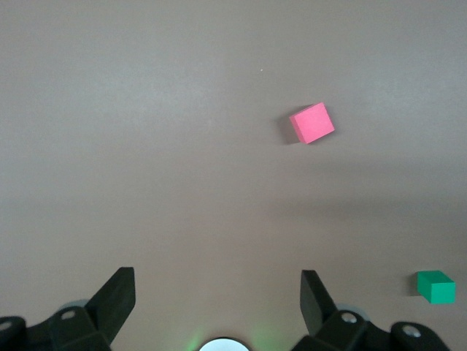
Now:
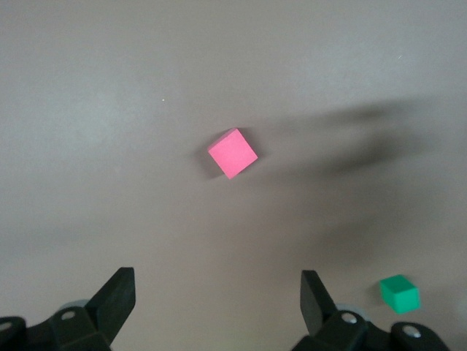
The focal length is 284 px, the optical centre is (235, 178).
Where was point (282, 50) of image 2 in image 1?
[372, 44]
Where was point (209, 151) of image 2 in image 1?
[295, 116]
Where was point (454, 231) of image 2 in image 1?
out of view
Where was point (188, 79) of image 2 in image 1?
[286, 56]
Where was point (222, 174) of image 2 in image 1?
[299, 141]
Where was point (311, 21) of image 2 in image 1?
[403, 22]
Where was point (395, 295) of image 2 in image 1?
[431, 286]
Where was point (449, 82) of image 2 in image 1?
out of view
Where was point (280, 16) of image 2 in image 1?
[376, 14]
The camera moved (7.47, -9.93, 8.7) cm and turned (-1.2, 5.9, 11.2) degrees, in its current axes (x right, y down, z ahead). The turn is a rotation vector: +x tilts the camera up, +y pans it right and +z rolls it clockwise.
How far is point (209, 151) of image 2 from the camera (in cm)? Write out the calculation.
In image 1: (295, 116)
Lens distortion: small
With the camera's turn undone = (295, 116) rotated by (1.2, -5.9, -11.2) degrees = (252, 103)
Disparity in y = 103 - 151 = -48 px
Pixels from centre = 103 - 178 = -75 px
Depth = (focal length × move down - pixels from centre × move ahead) / disparity = (284 × (-9.93) - (-75) × 8.7) / (-48) = (-2820.12 - (-652.5)) / (-48) = -2167.62 / (-48) = 45.2 cm
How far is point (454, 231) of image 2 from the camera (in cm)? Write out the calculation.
In image 1: out of view, so can't triangulate
Depth ≈ 60.1 cm
